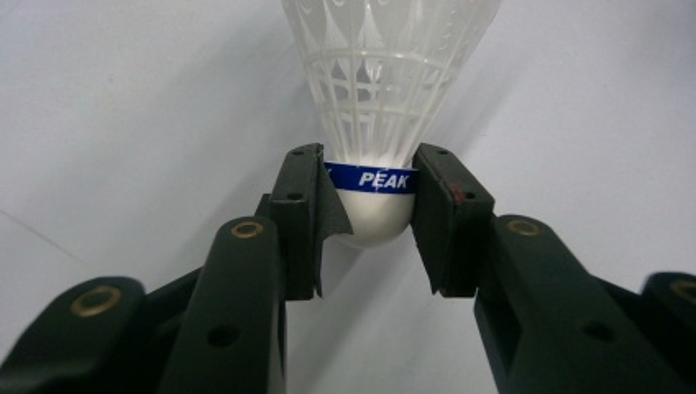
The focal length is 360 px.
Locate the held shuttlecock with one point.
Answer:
[386, 123]

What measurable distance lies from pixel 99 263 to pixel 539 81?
17.7 centimetres

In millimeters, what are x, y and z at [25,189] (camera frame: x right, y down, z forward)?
(-105, -3, 115)

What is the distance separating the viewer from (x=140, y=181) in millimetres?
120

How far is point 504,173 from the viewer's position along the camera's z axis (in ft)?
0.454

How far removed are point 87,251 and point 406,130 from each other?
10.7cm

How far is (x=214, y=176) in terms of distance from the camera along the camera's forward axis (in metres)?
0.124

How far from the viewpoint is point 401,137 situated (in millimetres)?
89

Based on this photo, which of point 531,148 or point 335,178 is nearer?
point 335,178

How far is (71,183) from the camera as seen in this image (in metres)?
0.117

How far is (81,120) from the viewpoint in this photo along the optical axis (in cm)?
12.1

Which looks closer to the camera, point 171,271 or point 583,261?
point 171,271

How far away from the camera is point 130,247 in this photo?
116mm

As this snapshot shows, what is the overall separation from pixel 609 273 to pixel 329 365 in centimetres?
11.3

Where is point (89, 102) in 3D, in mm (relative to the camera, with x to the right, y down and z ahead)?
(-89, -33, 122)

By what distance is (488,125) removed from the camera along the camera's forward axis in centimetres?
14.1

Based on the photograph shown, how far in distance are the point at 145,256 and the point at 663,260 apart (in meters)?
0.195
